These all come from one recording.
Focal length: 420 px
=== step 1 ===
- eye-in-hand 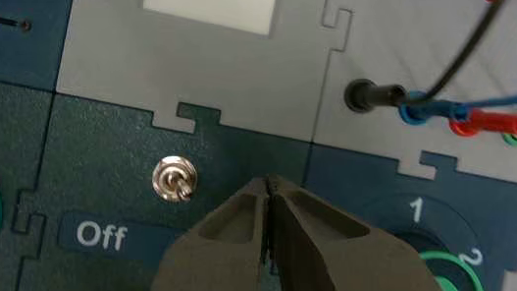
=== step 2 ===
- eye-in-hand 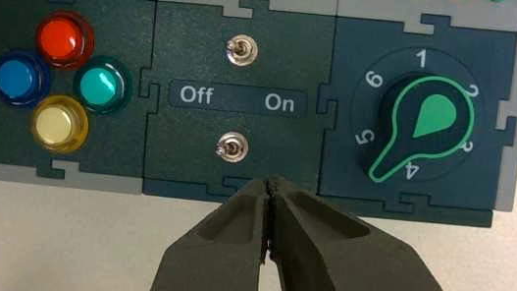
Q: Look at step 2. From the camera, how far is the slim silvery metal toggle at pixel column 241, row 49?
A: 23.2 cm
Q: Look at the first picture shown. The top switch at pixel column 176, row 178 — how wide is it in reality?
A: 1.7 cm
